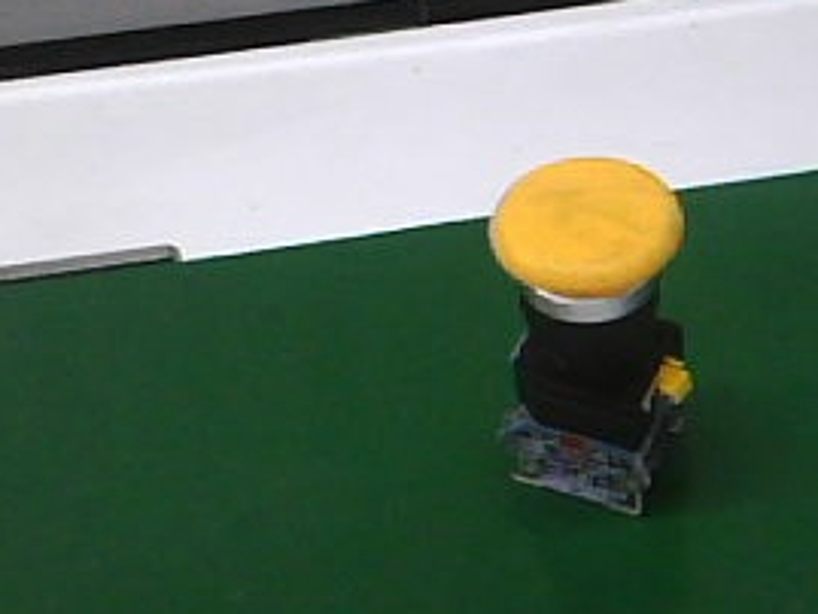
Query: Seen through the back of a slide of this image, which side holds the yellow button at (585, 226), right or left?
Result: left
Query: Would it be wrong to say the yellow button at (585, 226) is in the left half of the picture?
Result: yes
